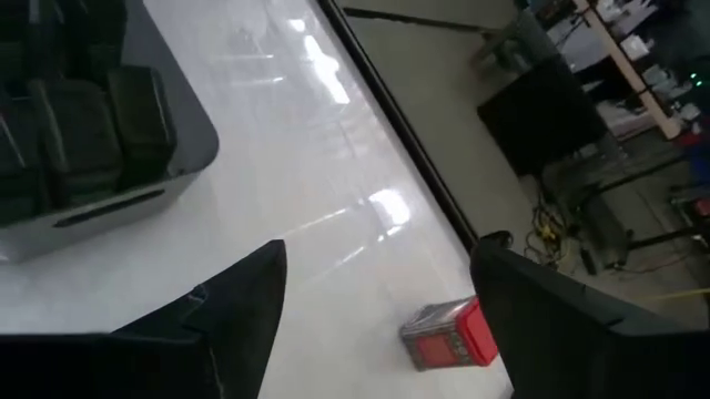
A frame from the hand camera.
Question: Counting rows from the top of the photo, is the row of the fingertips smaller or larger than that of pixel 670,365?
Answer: smaller

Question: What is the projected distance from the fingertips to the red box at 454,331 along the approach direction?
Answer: 15.2 cm

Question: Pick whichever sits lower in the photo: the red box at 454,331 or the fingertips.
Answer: the red box at 454,331

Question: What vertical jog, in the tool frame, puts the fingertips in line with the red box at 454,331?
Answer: down by 15.8 cm

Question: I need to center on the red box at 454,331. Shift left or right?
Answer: right

